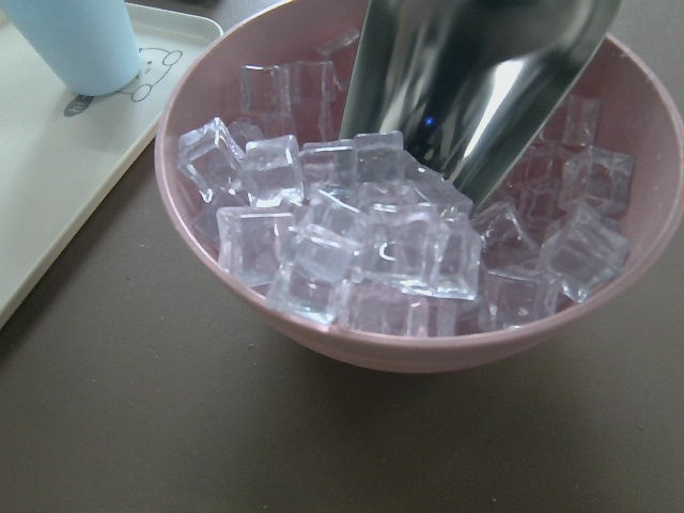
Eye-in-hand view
Please tell me the depth of the surface at <149, 49> as seen from the camera. (Unit: mm) Roughly is fine. Say it as you would aloud. Answer: Three hundred eighty-nine millimetres.
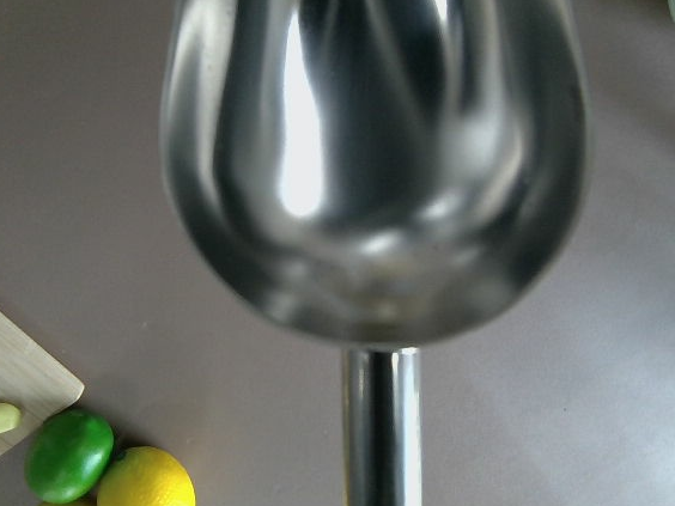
Please tell me the depth of the surface at <81, 325> as seen from the camera. (Unit: mm) Roughly is fine. Say it as you would aloud. Answer: Three hundred seventy-five millimetres.
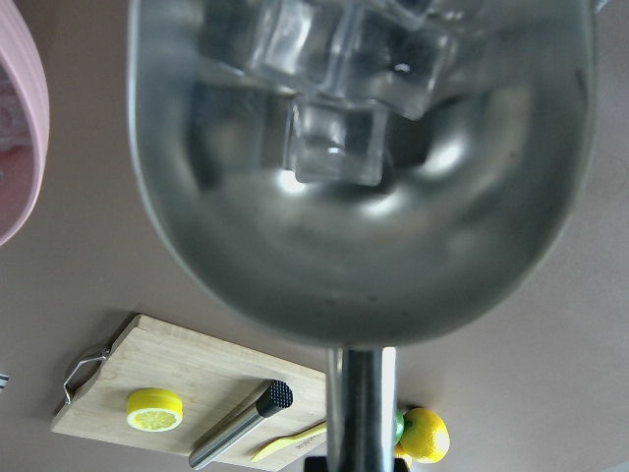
Please tell me the depth of the surface at <534, 318> as seen from the camera. (Unit: mm) Roughly is fine. Say it as you would aloud. Answer: Five hundred sixteen millimetres.
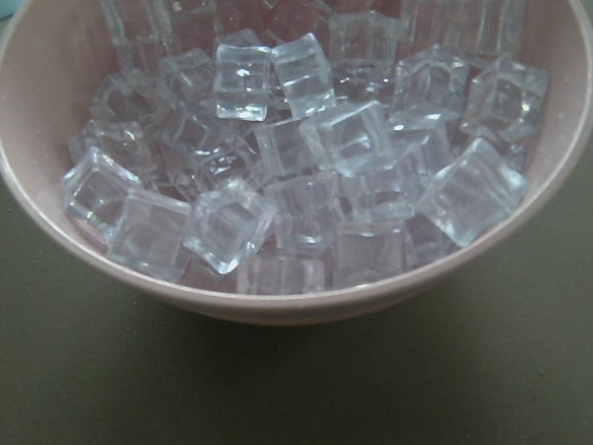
Please tell me the depth of the surface at <142, 322> as seen from the camera. (Unit: mm) Roughly is fine. Say it as you would aloud. Answer: Two hundred fifteen millimetres.
